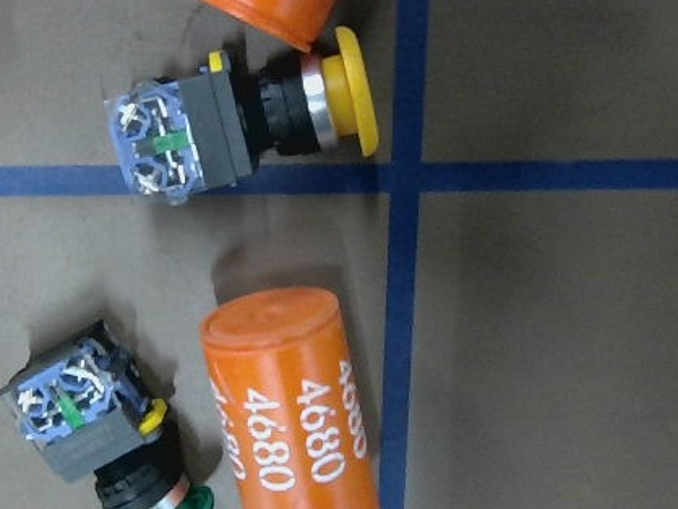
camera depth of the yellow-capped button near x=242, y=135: 22.4 cm
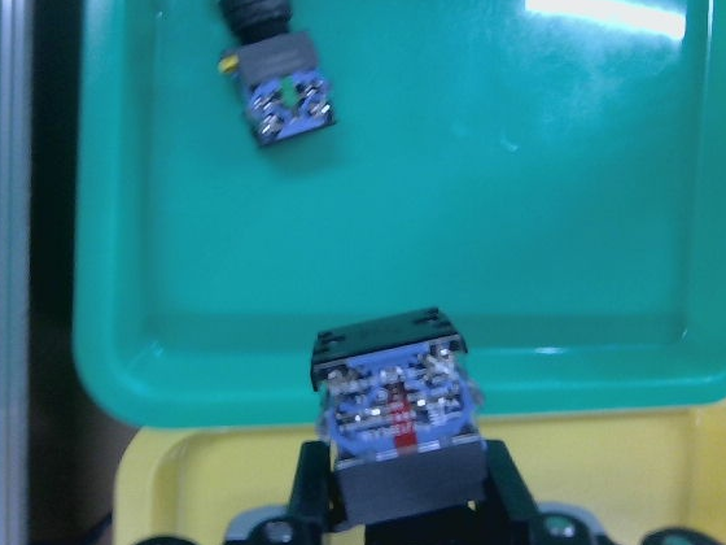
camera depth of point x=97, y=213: 22.8 cm
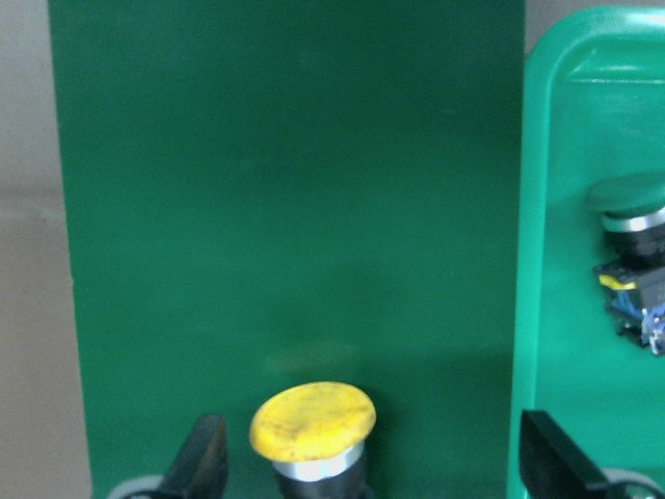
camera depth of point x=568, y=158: 23.1 cm
